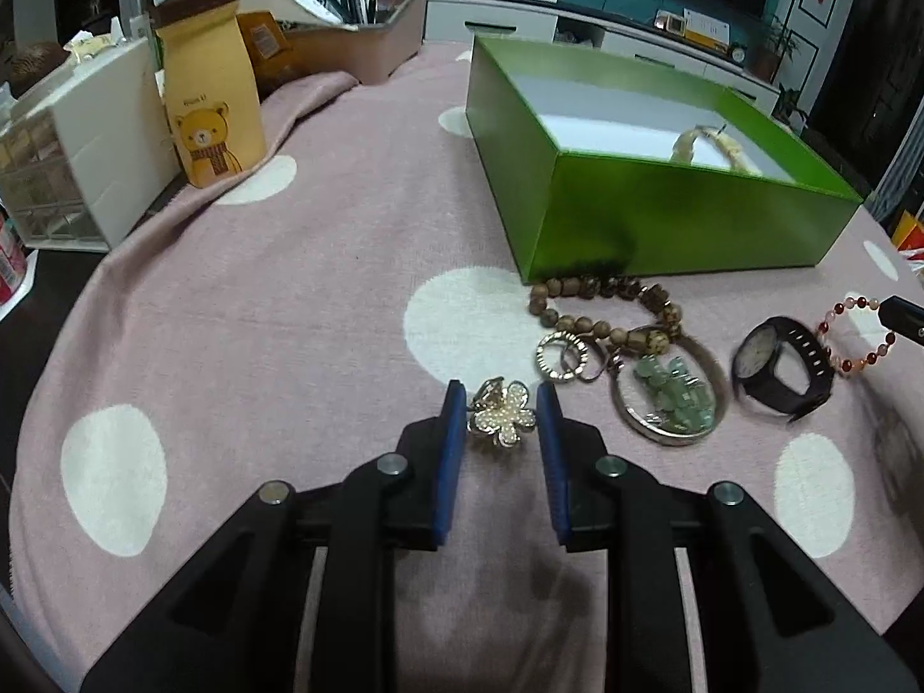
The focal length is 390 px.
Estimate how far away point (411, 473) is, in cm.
7.6
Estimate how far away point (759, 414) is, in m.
0.16
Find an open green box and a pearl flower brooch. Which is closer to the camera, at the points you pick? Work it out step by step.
Open green box: at (690, 207), depth ≈ 17.0 cm
Pearl flower brooch: at (503, 417), depth ≈ 11.5 cm
Depths: 11.5 < 17.0
Closer to the camera: pearl flower brooch
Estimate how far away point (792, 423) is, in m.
0.15
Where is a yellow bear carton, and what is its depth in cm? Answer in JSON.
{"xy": [210, 105], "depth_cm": 17.5}
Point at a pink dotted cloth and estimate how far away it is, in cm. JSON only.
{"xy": [277, 334], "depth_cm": 15.0}
